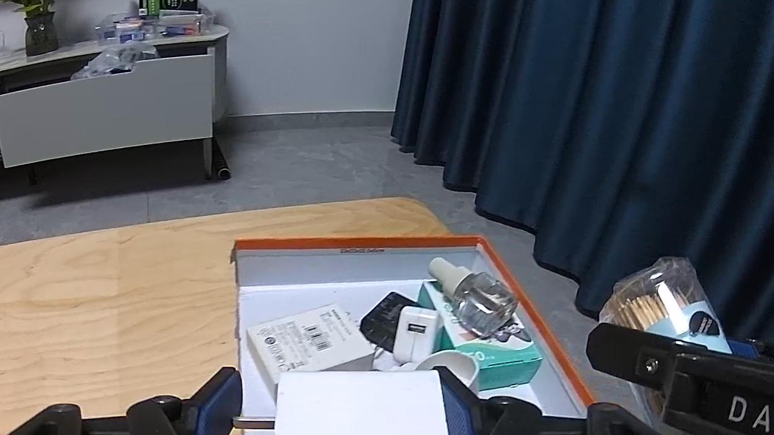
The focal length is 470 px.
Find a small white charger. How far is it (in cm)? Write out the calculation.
Position in the image: (414, 332)
Endpoints: (396, 332), (436, 340)
Size in pixels = sqrt((436 - 396)**2 + (340 - 332)**2) = 41 px
True size ~ 2.8 cm
Distance from the camera = focal length * true size / size in pixels = 470 * 2.8 / 41 = 32.1 cm
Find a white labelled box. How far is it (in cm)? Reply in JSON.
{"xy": [310, 344], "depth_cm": 31.5}
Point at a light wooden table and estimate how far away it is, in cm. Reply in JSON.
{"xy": [57, 318], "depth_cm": 34.2}
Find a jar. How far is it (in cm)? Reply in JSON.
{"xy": [660, 300], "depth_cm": 14.2}
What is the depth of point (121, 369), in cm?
31.3
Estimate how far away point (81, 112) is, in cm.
98.2
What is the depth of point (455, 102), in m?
1.397
